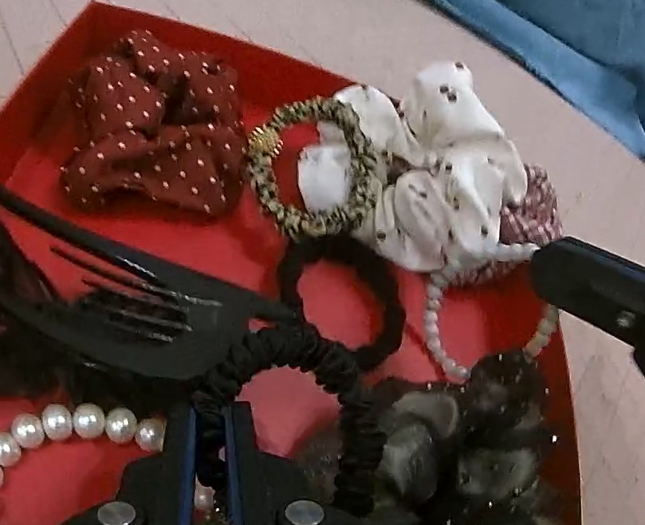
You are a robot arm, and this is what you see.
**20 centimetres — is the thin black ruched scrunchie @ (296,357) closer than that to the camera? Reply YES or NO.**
YES.

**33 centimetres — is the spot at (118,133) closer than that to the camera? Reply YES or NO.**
YES.

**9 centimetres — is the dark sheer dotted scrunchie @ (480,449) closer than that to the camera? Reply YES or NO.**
NO.

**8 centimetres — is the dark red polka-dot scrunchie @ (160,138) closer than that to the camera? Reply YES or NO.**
NO.

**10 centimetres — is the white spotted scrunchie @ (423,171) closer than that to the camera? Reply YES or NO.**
NO.

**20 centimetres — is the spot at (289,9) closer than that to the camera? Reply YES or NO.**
NO.

